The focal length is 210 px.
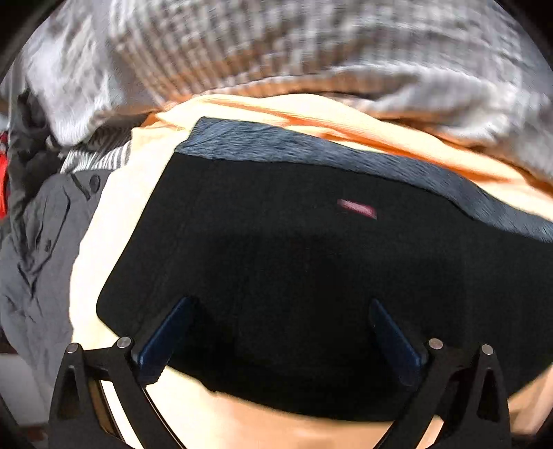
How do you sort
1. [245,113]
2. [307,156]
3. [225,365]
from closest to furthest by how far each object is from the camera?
[225,365] < [307,156] < [245,113]

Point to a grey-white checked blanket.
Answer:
(276, 45)

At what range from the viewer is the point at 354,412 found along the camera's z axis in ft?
0.266

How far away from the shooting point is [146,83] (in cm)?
14.5

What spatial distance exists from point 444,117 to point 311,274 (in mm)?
179

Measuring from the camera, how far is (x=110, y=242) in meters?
0.151

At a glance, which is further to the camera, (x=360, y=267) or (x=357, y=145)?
(x=357, y=145)

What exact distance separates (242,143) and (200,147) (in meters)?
0.034

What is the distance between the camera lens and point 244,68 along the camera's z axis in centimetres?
13.9

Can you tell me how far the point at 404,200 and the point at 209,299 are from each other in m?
0.135

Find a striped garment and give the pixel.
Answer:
[96, 157]

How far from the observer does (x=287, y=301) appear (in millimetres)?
110

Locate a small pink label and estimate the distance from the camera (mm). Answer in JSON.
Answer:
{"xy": [357, 208], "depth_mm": 124}

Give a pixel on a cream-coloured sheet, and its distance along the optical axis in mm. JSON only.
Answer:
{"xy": [114, 221], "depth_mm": 159}

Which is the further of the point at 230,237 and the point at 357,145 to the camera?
the point at 357,145

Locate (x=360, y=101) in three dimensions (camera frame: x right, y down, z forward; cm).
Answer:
(6.8, -11.1, 14.4)

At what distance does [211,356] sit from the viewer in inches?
4.01

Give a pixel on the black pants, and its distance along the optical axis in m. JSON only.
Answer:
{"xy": [294, 259], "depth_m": 0.117}

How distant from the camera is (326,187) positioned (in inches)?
5.05

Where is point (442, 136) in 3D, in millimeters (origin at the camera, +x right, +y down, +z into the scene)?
(153, -92, 140)

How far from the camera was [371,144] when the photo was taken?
6.19 inches

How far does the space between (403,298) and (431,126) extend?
155 millimetres
